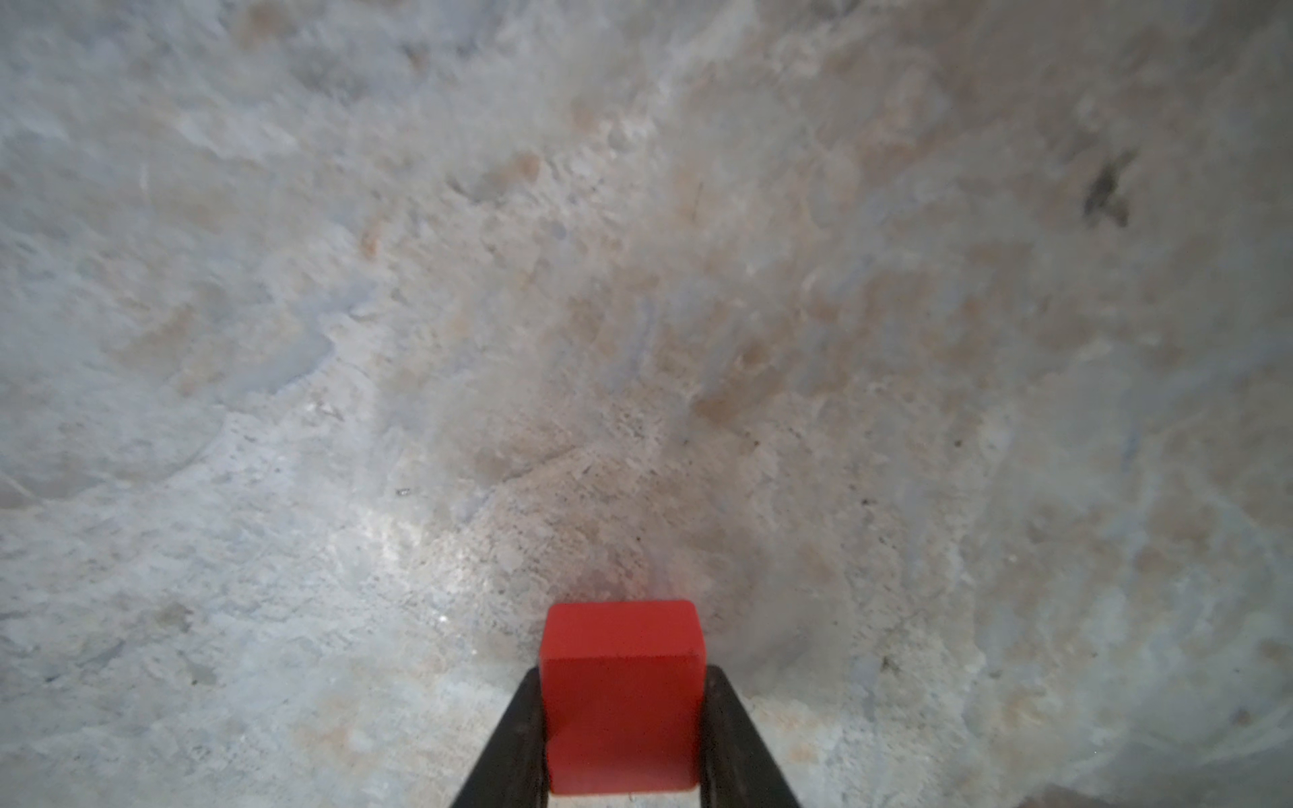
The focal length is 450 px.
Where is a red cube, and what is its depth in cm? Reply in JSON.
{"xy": [621, 654], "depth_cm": 8.1}
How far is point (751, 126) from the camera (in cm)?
7.2
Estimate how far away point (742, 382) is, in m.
0.083
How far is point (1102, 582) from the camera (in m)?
0.096
